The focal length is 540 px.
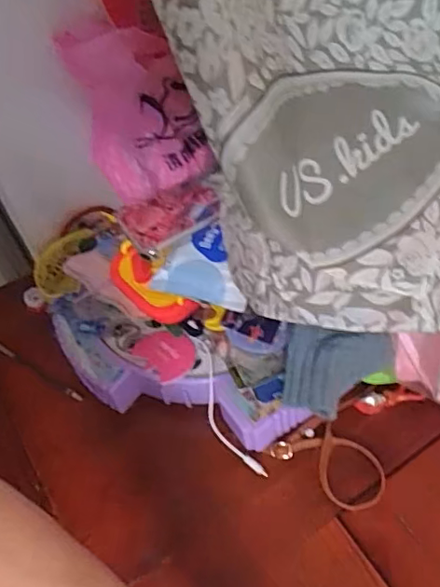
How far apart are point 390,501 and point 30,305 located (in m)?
0.414

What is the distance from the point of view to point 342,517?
434 mm

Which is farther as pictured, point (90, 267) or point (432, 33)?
point (90, 267)

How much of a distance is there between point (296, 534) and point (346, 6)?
1.395 feet

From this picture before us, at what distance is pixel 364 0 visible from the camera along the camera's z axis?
0.423 metres

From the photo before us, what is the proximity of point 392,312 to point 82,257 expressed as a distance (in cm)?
31.2

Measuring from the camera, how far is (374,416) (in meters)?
0.482

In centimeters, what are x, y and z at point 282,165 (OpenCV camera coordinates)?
(4.9, -8.8, 38.0)

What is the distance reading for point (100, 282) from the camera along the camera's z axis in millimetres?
547

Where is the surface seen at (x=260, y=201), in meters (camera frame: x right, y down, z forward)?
(0.033, -0.061, 0.371)

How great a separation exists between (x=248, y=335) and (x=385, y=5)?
0.293 m

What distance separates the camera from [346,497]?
0.443m

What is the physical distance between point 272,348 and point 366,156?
179mm

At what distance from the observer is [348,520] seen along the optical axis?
1.417 ft

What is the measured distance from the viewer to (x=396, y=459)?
0.456 m

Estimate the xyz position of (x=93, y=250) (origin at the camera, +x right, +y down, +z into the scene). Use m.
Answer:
(-0.115, -0.041, 0.580)

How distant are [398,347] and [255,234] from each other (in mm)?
168

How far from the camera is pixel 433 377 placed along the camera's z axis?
43.5 centimetres

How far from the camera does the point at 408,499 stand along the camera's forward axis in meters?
0.434
